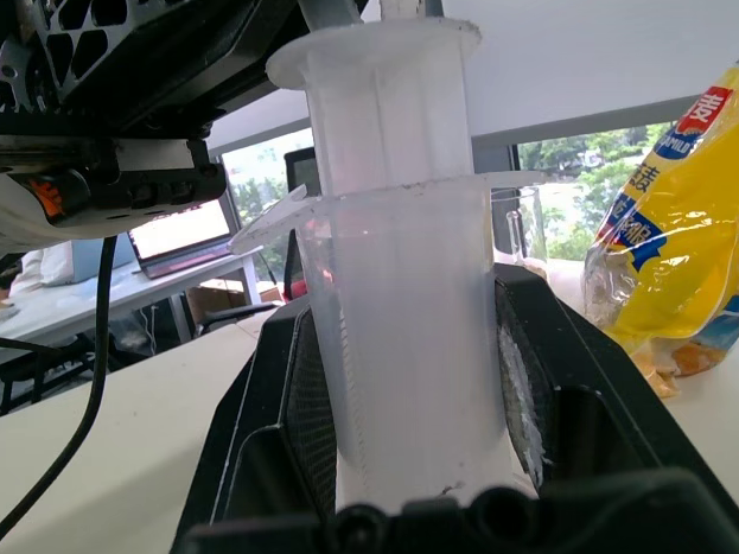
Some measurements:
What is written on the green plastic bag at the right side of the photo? The plastic bag at the right is predominantly yellow rather than green, and the legible part of its text includes "MILD".
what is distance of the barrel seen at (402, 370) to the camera 7.8 cm.
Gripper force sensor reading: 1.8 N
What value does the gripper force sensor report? 1.8 N
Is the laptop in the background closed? No, the laptop is open with its screen lit.
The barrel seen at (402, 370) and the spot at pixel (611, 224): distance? 27.7 cm.
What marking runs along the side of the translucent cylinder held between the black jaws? A vertical row of fine, faint graduation-like marks runs along its left side.
